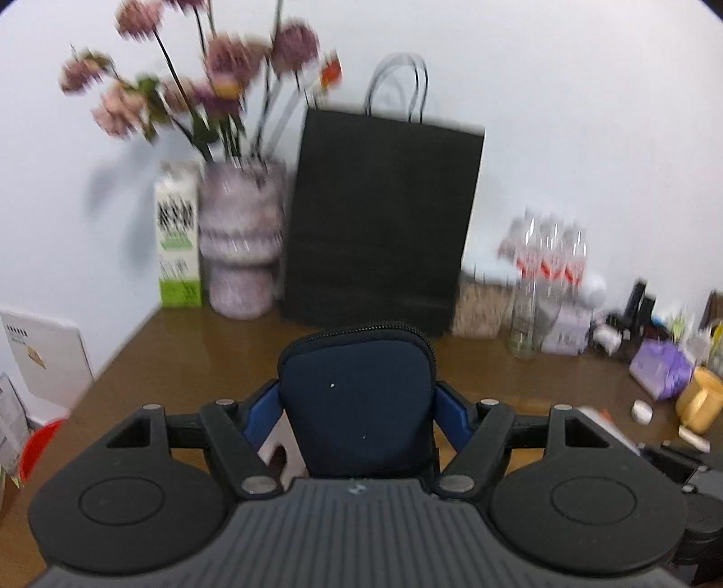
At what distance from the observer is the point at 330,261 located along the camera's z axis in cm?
49.3

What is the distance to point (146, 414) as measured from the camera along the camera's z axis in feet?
0.271

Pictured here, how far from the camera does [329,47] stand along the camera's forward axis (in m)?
0.451

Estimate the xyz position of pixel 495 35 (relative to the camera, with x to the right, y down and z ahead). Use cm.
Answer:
(25.0, -49.1, 43.6)

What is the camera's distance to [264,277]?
52.1 cm

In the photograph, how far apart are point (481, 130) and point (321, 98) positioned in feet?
0.931

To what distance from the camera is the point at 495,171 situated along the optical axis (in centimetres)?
54.9

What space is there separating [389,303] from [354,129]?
264 mm

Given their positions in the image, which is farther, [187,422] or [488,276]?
[488,276]

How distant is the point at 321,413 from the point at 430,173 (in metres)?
0.407

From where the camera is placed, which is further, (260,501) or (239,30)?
(239,30)

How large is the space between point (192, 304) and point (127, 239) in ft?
0.787

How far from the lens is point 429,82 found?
482 millimetres

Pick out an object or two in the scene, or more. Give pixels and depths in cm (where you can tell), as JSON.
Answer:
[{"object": "brown desk", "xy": [180, 358], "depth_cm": 40.1}, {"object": "dark navy zippered pouch", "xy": [357, 398], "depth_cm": 12.6}, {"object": "yellow mug", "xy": [700, 398]}]

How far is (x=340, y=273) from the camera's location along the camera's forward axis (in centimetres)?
50.0

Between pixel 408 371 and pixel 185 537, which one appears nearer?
pixel 185 537

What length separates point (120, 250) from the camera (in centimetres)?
58.0

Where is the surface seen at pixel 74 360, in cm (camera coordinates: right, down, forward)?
(-79.0, 16.2, 68.0)
